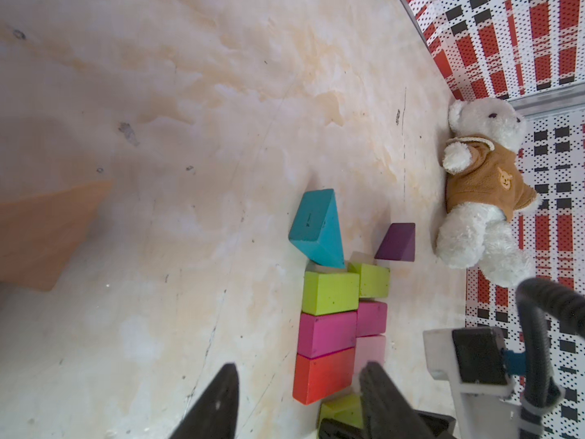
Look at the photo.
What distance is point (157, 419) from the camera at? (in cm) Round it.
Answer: 14 centimetres
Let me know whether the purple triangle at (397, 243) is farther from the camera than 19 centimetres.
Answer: yes
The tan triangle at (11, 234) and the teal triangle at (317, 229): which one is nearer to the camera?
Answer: the tan triangle
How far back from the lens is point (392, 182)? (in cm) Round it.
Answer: 34 centimetres
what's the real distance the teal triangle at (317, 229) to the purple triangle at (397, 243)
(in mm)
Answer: 148 millimetres
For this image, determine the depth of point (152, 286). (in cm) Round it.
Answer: 14 centimetres
